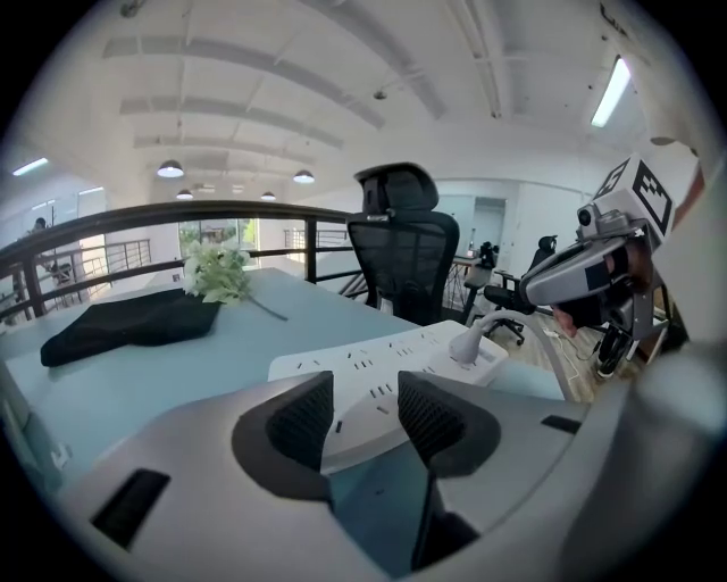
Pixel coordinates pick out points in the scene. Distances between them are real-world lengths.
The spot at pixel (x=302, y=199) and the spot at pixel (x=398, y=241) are 604 cm apart.
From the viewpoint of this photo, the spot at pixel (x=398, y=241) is 63 cm away.
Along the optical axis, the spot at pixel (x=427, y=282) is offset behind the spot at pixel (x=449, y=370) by 50 cm.
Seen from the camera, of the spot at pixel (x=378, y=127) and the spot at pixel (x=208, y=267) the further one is the spot at pixel (x=378, y=127).
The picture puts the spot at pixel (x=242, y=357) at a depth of 16 cm.
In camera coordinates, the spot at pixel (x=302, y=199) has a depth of 538 cm.
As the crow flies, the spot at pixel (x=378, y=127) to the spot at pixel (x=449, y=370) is 506 cm.
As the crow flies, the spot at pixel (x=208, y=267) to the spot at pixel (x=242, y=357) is 24 cm.
